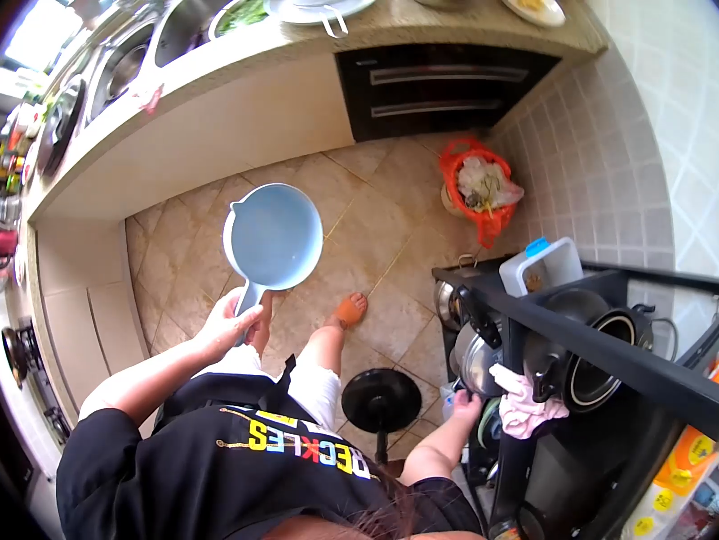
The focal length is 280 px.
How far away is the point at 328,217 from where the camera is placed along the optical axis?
1.22 meters

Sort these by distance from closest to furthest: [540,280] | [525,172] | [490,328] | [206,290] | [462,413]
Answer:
[462,413] → [490,328] → [540,280] → [525,172] → [206,290]

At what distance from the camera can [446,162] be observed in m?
0.92

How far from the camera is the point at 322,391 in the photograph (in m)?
0.56

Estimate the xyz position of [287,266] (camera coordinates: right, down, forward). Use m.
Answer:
(-0.119, -0.006, 0.447)

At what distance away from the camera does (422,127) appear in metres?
1.12

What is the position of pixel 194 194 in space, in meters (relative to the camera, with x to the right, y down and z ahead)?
(-0.873, -0.386, 1.233)

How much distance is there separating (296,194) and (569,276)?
765 mm

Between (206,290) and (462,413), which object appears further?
(206,290)

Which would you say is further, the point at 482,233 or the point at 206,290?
the point at 206,290

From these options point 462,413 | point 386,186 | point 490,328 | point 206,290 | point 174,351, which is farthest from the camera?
point 206,290

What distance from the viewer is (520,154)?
875 millimetres

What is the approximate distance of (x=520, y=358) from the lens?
460 mm

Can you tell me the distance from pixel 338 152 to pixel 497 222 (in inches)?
29.91

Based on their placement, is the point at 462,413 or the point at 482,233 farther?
the point at 482,233

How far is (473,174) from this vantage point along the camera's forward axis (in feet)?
2.81

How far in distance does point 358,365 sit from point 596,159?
1266 millimetres

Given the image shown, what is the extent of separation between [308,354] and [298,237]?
35.4 centimetres

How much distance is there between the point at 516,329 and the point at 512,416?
0.21 metres

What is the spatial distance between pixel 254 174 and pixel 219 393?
1118 millimetres

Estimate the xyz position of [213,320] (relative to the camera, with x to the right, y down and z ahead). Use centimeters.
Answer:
(-21.1, 7.3, 35.5)

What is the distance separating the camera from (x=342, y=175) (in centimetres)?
119.4

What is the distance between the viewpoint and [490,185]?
2.755ft
